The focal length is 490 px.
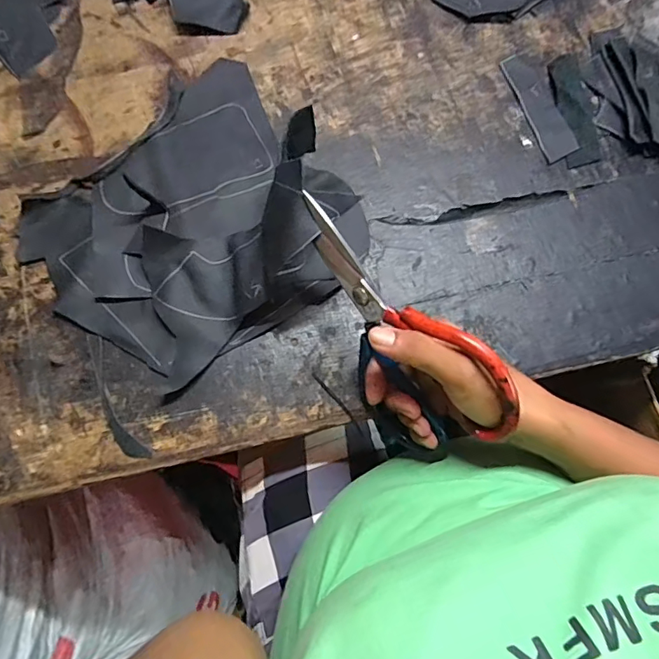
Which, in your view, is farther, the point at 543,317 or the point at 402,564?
the point at 543,317

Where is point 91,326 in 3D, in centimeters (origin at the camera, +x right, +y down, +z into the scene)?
(-18.5, -0.2, 38.5)

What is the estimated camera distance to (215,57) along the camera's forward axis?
45.7 centimetres

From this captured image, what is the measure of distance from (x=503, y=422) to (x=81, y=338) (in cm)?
31.4

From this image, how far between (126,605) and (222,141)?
2.177 feet

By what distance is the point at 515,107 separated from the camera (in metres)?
0.45

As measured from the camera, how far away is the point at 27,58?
1.480ft

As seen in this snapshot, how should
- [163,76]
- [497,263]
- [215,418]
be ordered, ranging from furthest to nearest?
1. [163,76]
2. [497,263]
3. [215,418]

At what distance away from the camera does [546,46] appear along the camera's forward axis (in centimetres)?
46.5

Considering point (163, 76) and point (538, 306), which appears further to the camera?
point (163, 76)

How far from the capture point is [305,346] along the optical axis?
38.7cm

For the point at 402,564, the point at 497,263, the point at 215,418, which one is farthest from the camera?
the point at 497,263

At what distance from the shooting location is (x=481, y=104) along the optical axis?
0.45 meters

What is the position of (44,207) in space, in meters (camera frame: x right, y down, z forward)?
(-0.235, -0.101, 0.410)

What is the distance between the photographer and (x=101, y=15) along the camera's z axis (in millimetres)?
466

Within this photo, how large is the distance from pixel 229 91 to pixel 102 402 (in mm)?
291

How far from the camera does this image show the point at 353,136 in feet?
1.43

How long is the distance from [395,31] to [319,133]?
0.443ft

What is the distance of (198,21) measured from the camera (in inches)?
17.90

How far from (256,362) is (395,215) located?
0.17 meters

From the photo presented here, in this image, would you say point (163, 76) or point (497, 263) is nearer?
point (497, 263)

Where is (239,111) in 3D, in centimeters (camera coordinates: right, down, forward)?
(-8.0, -19.3, 43.9)

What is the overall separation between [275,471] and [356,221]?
0.731ft
